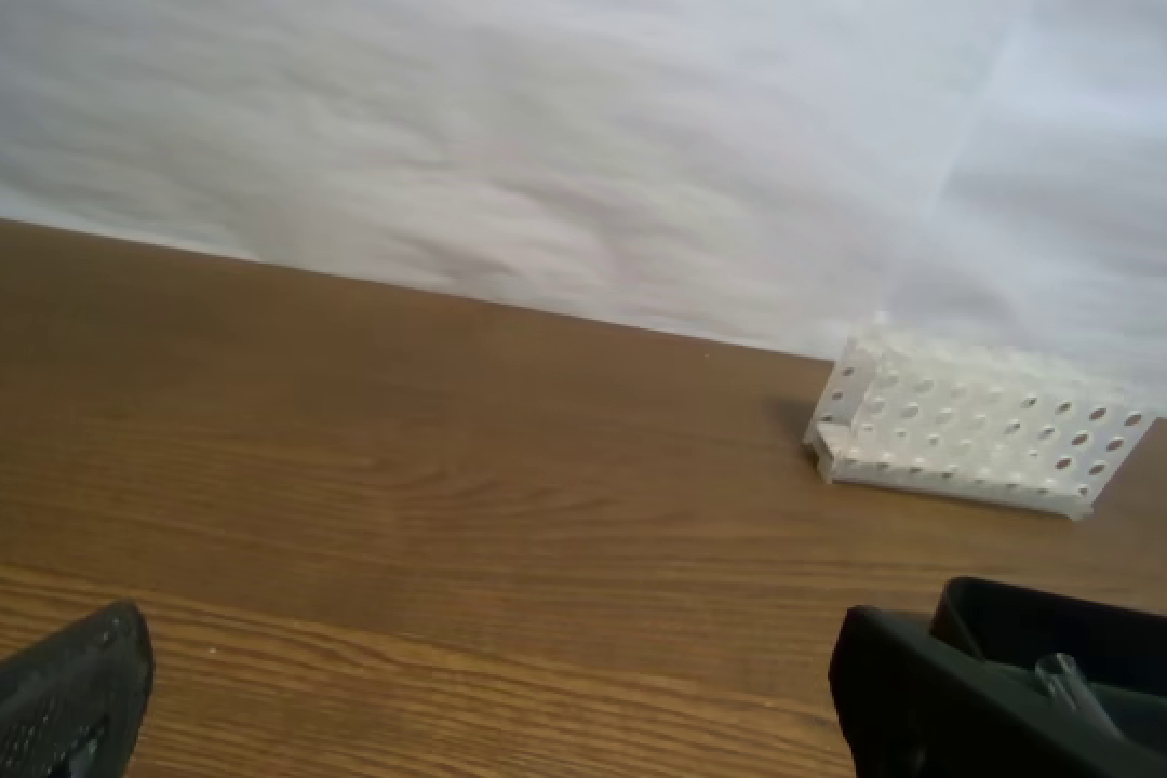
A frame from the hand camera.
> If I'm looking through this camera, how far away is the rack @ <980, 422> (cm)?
Looks like 44.2 cm.
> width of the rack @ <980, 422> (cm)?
The rack @ <980, 422>: about 10.0 cm.
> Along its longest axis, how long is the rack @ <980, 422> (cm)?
19.8 cm or so.
